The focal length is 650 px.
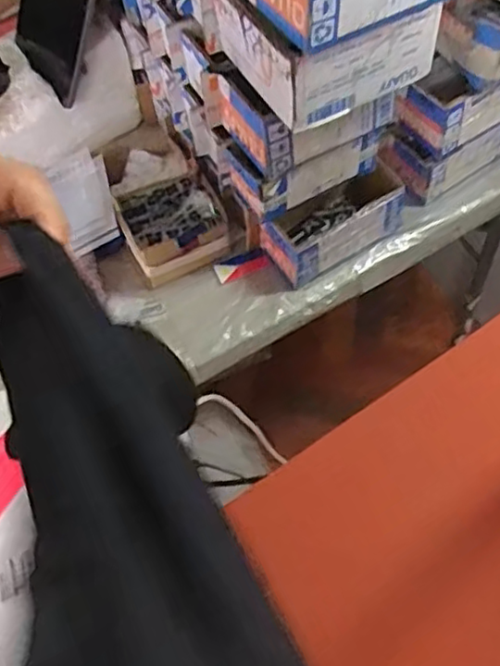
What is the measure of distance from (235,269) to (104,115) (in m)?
0.271

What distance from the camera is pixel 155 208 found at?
79.3cm

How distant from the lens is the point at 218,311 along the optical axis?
2.459 ft

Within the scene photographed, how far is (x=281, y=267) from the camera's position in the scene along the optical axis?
2.461ft

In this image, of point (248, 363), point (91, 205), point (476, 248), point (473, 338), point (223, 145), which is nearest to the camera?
point (473, 338)

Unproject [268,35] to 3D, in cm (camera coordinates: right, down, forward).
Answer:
(1.4, -24.1, 50.7)

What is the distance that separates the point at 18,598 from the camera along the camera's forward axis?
69.1cm

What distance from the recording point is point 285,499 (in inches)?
19.61

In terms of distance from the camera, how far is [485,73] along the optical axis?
0.646 metres

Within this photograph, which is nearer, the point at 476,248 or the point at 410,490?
the point at 410,490

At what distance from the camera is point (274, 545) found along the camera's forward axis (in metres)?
0.482

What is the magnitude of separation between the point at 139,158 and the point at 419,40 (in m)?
0.417

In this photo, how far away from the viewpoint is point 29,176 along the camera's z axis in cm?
28.1

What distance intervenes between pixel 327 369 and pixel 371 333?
137mm

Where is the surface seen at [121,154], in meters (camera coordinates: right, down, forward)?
(-0.162, -0.227, 0.829)

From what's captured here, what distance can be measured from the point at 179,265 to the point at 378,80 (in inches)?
12.84

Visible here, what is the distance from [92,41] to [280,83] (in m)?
0.368

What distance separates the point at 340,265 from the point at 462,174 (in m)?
0.205

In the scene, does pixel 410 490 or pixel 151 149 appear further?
pixel 151 149

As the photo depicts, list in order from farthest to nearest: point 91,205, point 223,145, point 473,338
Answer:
point 91,205, point 223,145, point 473,338

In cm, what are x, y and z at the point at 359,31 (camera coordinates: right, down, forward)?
(8.5, -23.4, 48.0)

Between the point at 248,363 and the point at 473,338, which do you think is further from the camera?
the point at 248,363

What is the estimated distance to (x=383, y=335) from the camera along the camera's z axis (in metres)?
1.552
